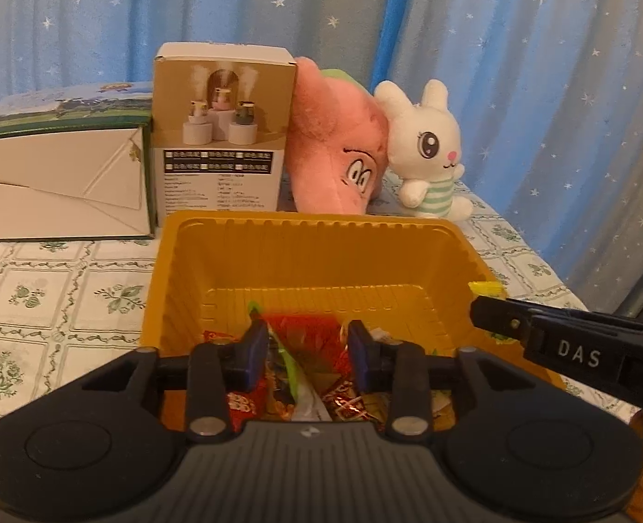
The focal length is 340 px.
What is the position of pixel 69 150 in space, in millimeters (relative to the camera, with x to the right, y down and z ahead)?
(-232, -99, 243)

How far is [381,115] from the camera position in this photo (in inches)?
14.69

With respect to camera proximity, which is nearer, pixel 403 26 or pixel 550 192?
pixel 403 26

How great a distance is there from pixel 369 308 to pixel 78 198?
0.304 meters

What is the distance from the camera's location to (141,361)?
0.083 metres

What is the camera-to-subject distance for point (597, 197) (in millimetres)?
742

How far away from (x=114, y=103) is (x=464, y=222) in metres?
0.486

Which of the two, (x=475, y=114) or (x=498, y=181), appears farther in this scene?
(x=498, y=181)

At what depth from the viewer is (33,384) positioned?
178 mm

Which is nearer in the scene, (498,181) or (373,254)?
(373,254)

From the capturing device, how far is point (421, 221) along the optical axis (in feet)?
1.059

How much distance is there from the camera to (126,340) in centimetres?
23.5

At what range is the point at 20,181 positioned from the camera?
23.8 cm

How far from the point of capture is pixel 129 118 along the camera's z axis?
25.7 cm

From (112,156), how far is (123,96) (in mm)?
109

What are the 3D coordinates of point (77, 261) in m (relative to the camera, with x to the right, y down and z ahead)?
(-0.241, 0.003, 0.280)

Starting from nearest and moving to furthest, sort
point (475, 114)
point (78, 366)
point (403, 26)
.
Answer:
point (78, 366) → point (403, 26) → point (475, 114)

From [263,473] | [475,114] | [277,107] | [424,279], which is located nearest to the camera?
[263,473]

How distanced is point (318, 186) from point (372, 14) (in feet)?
1.014

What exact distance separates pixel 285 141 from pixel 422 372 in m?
0.293

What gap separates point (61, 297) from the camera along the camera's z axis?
24.4cm

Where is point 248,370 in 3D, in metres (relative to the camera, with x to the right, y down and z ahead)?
(-0.021, 0.031, 0.094)

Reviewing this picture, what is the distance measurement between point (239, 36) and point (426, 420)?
62.1 centimetres
